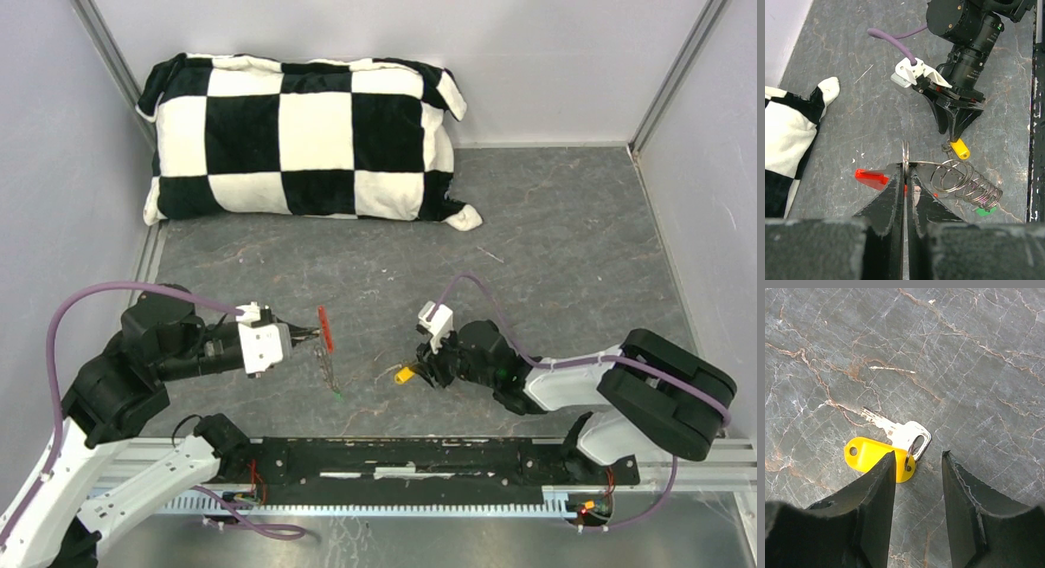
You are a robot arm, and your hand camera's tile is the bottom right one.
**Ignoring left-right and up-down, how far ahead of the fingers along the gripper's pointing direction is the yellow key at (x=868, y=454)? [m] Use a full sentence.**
Moving straight along its axis, the tool tip reaches the level of the yellow key at (x=868, y=454) after 0.009 m.

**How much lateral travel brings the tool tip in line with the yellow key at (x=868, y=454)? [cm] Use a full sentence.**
Seen from the wrist camera, the yellow key at (x=868, y=454) is offset from the fingertips by 3.3 cm to the left.

